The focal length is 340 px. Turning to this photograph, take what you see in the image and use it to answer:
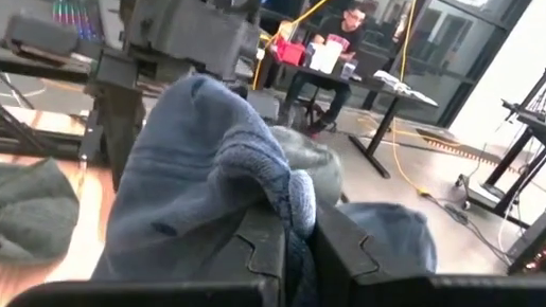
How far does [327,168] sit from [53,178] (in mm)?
454

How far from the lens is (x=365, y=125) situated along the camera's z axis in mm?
4094

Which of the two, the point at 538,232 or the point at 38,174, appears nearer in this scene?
the point at 38,174

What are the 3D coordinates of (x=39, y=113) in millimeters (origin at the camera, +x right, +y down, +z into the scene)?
(-535, -91, 763)

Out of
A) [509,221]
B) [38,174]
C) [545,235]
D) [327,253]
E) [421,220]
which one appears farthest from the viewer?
[509,221]

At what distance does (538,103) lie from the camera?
288.3cm

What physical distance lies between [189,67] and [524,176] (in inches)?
137.15

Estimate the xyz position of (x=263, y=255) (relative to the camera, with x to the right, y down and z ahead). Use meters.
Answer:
(-0.002, 0.019, 0.065)

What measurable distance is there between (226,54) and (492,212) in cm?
352.7

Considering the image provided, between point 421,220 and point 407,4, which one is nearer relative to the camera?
point 421,220

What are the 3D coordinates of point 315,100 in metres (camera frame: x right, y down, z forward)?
(0.440, -0.561, 3.593)

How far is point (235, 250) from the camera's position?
67 mm

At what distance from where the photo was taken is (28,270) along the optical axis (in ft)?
1.51

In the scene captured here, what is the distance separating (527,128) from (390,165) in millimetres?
1201

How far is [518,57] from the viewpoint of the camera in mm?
4316

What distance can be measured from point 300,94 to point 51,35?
342.0 centimetres

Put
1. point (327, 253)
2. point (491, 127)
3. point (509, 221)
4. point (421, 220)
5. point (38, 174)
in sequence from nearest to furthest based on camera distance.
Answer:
point (327, 253), point (421, 220), point (38, 174), point (509, 221), point (491, 127)

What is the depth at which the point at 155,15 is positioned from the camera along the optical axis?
0.676 ft

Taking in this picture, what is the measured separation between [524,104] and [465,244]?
130.5 centimetres

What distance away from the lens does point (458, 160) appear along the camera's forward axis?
13.867ft

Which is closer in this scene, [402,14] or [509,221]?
[509,221]

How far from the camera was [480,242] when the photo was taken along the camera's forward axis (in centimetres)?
275.5

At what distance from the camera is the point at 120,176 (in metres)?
0.23
